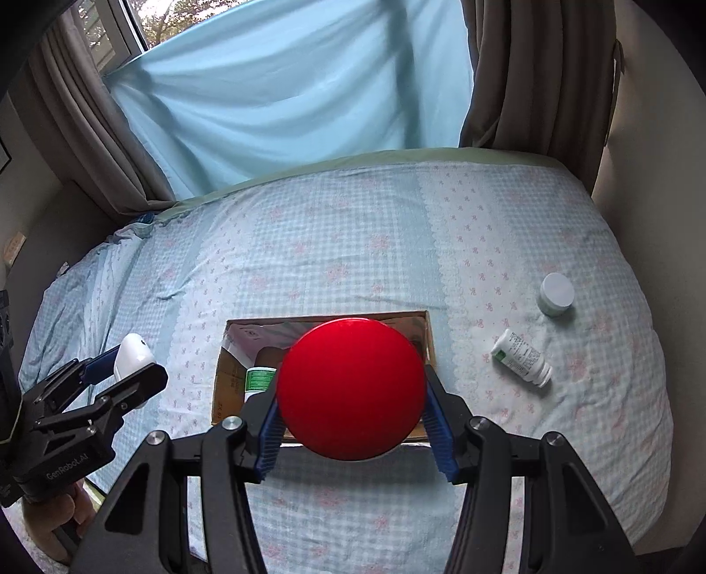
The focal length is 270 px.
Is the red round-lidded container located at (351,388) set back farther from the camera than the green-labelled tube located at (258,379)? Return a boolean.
false
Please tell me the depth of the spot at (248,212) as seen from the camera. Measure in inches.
26.9 in
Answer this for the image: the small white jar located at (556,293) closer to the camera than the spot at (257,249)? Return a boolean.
true
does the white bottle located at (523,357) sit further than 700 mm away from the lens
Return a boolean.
false
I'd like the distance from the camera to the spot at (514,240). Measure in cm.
47.4 cm
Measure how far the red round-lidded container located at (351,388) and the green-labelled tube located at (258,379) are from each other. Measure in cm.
34.3 cm
